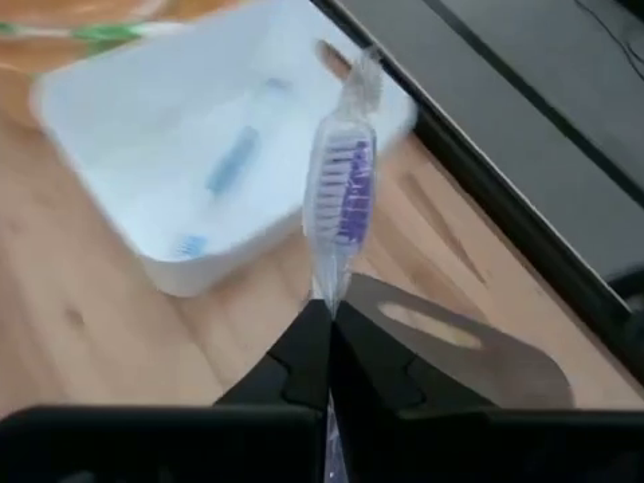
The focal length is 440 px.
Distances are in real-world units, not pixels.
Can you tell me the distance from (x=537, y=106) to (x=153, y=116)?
5.962 ft

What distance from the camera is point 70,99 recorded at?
24.3cm

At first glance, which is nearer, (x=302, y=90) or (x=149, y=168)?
(x=149, y=168)

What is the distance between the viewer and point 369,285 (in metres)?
0.311

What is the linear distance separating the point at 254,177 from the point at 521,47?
6.589 ft

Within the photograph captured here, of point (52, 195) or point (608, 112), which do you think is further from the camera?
point (608, 112)

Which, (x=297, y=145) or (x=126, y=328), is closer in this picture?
(x=126, y=328)

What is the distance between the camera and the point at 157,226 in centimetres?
28.3

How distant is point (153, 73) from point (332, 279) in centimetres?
23.2

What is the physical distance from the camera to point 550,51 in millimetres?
1965

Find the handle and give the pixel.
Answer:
(324, 289)

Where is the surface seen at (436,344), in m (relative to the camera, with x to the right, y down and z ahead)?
(0.077, 0.070, 0.301)

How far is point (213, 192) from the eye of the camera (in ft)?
0.995

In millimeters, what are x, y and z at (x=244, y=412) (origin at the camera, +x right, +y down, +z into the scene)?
(-6, 14, 35)

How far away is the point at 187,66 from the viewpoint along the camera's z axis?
0.959 ft

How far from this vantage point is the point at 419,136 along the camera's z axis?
0.382m

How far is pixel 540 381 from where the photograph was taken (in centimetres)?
30.4

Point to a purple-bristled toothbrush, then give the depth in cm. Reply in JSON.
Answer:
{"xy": [341, 181], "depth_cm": 10.5}

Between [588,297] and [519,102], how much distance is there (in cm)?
165.0
